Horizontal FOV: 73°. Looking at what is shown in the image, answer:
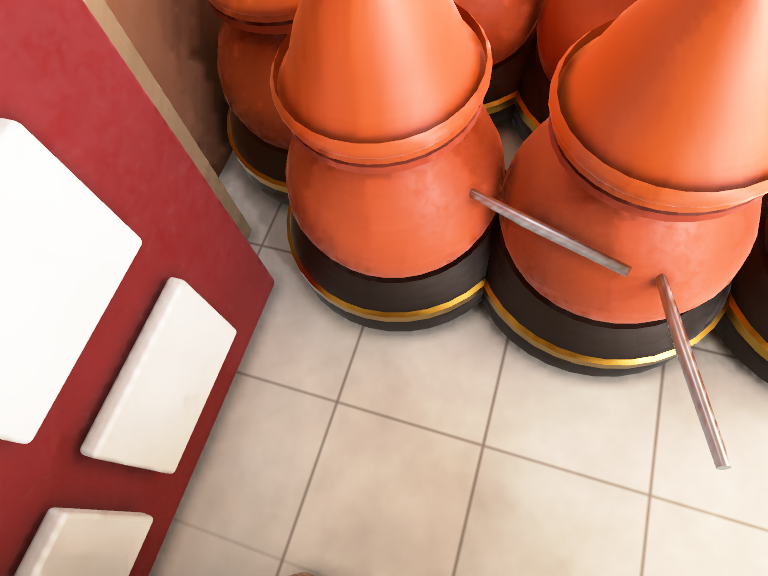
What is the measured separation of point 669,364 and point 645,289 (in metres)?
0.438

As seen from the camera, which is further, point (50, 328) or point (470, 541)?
point (470, 541)

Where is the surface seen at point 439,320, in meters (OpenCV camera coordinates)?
(0.152, 0.089, 1.428)

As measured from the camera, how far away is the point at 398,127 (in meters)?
0.930

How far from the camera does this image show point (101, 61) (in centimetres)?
79.1

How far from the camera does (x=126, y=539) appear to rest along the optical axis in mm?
1055

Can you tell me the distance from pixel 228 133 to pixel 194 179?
2.226ft

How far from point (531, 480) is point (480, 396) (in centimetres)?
23.6

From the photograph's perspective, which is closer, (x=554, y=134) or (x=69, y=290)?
(x=69, y=290)

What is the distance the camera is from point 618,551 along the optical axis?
1.195 metres

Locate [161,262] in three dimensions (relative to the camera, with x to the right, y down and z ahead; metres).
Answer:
(-0.443, -0.051, 1.037)

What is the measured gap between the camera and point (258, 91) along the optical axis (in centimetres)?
135.1

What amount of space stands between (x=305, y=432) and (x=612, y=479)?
0.776m

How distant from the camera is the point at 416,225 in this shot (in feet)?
3.692

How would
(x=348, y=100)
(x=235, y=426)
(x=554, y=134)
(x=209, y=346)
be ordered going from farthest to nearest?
(x=235, y=426) → (x=209, y=346) → (x=554, y=134) → (x=348, y=100)

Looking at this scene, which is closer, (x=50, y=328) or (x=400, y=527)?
(x=50, y=328)

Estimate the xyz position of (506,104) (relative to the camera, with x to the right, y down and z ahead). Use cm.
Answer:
(38.5, -57.7, 163.8)

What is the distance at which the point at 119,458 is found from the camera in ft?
3.194

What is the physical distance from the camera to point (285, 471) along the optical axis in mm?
1349

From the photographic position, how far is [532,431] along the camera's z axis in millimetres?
1326

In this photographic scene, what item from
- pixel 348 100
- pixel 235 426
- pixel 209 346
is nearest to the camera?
pixel 348 100

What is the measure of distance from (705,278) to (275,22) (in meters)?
1.072

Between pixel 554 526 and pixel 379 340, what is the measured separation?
0.635 metres
